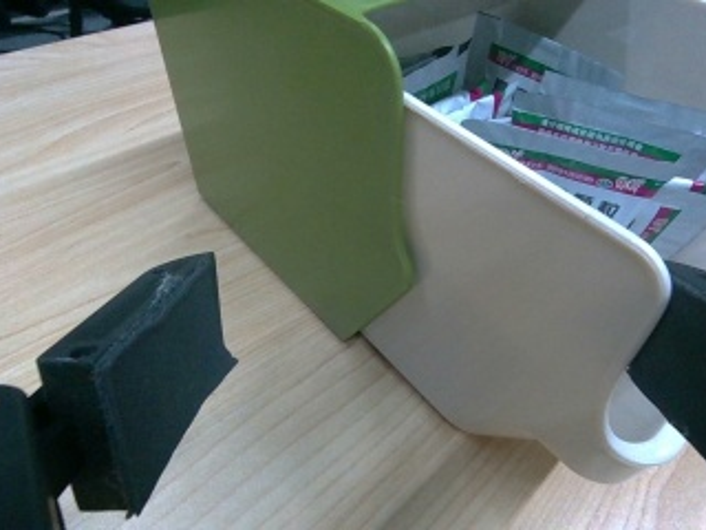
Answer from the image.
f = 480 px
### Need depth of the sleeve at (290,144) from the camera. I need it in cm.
15.1 cm.

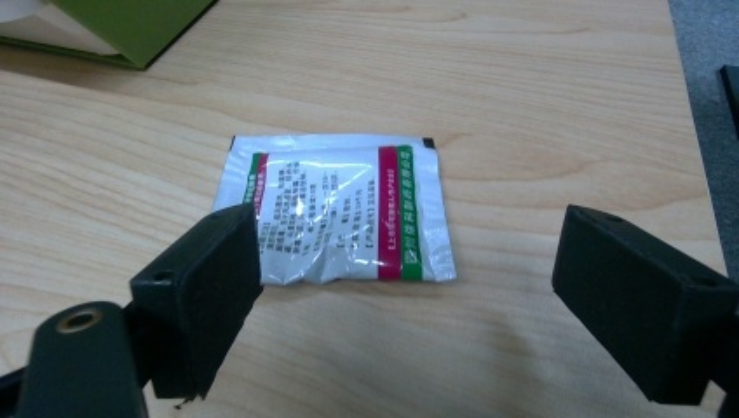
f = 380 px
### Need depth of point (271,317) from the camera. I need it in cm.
11.9 cm.

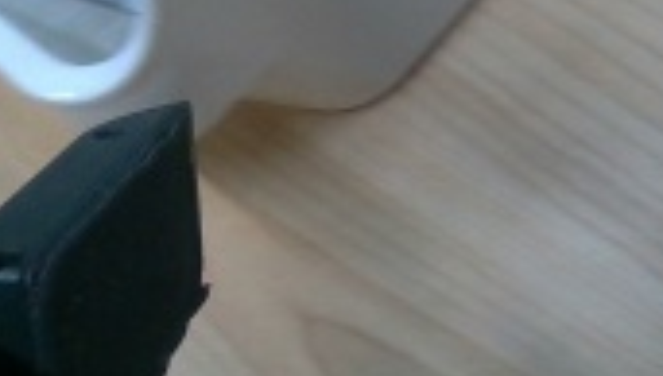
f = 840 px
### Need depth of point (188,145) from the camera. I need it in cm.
9.3 cm.

